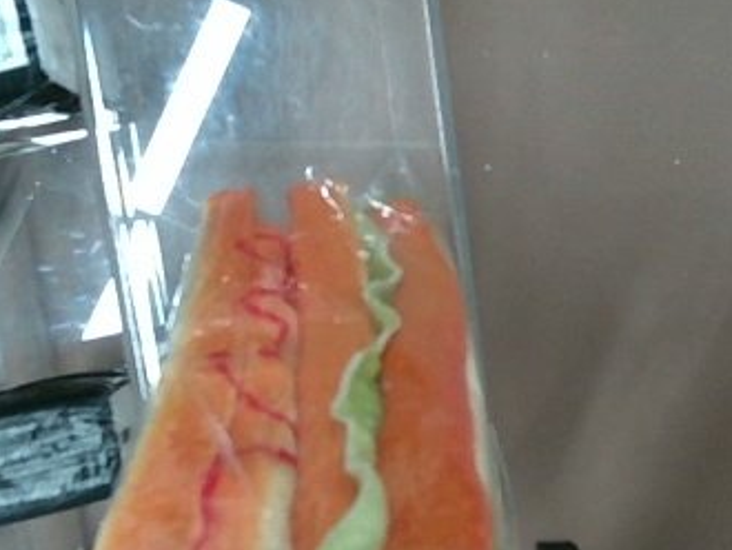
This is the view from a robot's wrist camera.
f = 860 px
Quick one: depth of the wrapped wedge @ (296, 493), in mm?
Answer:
101 millimetres
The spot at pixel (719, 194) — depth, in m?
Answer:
0.329 metres
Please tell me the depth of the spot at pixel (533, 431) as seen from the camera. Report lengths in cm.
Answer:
34.1 centimetres
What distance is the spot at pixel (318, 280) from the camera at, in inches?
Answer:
5.8 inches
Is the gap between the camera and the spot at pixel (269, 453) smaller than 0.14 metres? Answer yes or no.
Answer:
Yes
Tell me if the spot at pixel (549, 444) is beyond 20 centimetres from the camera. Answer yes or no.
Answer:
Yes
